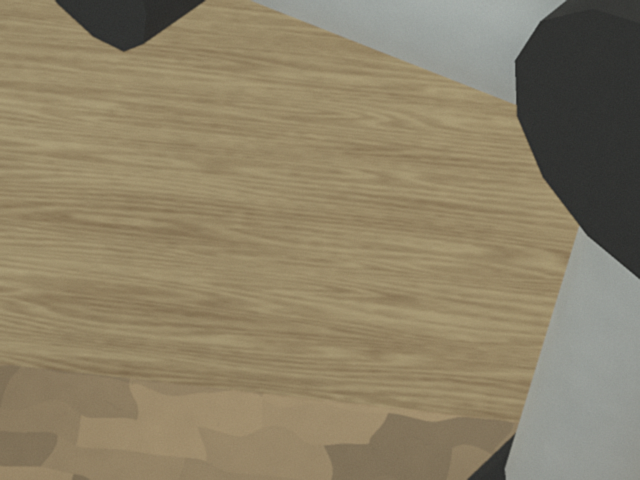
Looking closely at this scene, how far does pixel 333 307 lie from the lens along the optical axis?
1.605 metres

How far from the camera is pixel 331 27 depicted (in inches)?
15.91

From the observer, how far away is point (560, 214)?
1.674 meters

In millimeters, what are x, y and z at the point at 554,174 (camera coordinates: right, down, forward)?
(63, -18, 362)

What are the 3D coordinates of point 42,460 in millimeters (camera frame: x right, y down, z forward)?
(-163, 130, 797)

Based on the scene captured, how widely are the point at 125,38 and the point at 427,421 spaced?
42.4cm

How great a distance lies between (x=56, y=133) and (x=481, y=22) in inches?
56.11

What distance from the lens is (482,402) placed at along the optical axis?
5.069 feet

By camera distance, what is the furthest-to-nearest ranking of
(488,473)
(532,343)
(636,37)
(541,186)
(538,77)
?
(541,186) > (532,343) > (488,473) > (538,77) > (636,37)

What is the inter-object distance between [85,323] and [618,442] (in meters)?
1.179

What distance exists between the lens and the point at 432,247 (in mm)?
1648

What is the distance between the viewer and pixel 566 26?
0.318 m

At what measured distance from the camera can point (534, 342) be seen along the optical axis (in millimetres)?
1584

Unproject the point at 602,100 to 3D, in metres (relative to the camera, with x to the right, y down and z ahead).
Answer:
(0.068, -0.034, 0.326)

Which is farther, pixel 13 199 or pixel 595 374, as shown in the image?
pixel 13 199

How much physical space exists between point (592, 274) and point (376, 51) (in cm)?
140.8

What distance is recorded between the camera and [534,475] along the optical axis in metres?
0.545

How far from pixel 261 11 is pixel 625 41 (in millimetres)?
1558

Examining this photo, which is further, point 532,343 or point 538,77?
point 532,343

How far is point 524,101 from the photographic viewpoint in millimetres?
352

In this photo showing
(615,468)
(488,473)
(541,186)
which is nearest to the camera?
(615,468)

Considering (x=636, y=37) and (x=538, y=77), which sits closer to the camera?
(x=636, y=37)

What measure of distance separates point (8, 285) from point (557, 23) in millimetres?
1368
